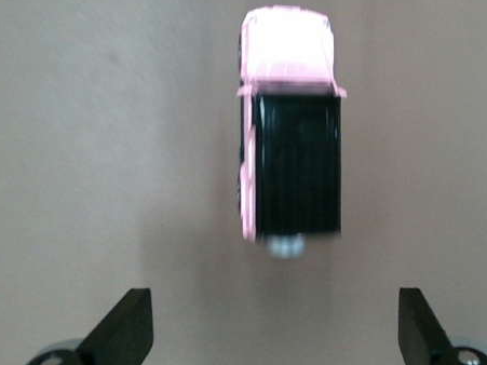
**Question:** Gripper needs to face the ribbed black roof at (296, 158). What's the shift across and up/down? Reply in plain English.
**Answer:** Jog 0.8 centimeters right and 5.4 centimeters up.

